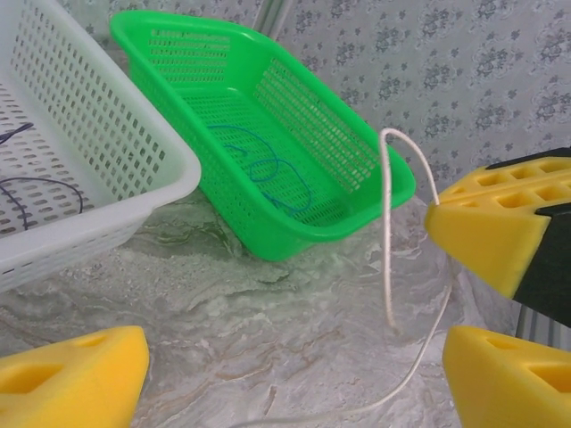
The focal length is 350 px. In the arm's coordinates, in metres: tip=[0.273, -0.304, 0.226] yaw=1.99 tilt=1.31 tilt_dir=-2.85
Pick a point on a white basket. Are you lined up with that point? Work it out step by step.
White basket: at (98, 138)
Going straight down, the gripper lands: below the image
Offset right in the image ≈ -0.134 m
Offset up in the image ≈ 0.245 m
Image right, in the arm's axes = (cos(yaw), sin(yaw)) = (cos(1.99), sin(1.99)) = (-0.407, 0.913)
Image up, in the arm's axes = (-sin(yaw), cos(yaw)) = (-0.913, -0.407)
Move = offset right × image right + offset up × image up = -0.134 × (-0.407, 0.913) + 0.245 × (-0.913, -0.407) = (-0.169, -0.222) m
Target = tip + move = (0.273, -0.304) + (-0.169, -0.222) = (0.104, -0.526) m
Length of the move = √((-0.169)² + (-0.222)²) = 0.279 m
Lined up (within 0.02 m)? 0.279 ≥ 0.02, so no
